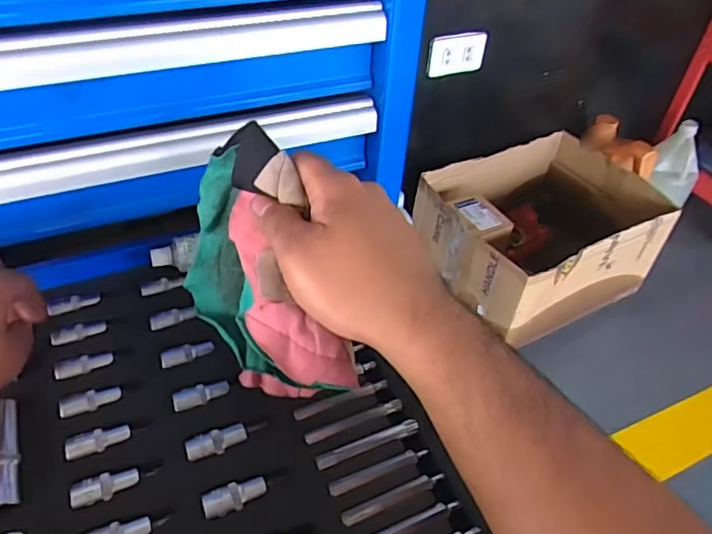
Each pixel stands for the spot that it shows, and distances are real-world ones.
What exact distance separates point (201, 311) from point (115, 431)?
94 millimetres

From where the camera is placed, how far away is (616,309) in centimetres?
130.4

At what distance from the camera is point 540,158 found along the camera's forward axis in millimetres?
1371

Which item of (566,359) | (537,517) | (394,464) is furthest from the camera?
(566,359)

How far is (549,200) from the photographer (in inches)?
54.16

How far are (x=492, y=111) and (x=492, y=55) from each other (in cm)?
12.9

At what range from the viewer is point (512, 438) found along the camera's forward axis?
9.60 inches

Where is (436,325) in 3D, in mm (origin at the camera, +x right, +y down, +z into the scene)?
(38, 28, 263)

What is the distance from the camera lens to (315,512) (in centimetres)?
33.3

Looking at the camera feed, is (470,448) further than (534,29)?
No

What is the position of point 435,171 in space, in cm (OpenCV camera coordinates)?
(16.8, -20.2, 118.8)

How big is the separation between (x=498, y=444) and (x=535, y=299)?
0.819 m

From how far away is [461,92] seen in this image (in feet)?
3.737

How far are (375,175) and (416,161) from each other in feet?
2.224

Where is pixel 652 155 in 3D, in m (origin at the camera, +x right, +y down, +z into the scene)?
(0.650, -0.246, 1.231)

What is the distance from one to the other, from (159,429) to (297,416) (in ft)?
0.297

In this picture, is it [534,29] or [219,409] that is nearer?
[219,409]

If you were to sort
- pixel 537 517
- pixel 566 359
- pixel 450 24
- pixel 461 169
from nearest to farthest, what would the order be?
1. pixel 537 517
2. pixel 450 24
3. pixel 461 169
4. pixel 566 359

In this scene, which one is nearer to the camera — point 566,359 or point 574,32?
point 574,32

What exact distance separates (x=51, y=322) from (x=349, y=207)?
27.4 centimetres

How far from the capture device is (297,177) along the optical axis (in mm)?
316

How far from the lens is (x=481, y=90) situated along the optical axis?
1.161 metres

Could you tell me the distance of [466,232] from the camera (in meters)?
1.073
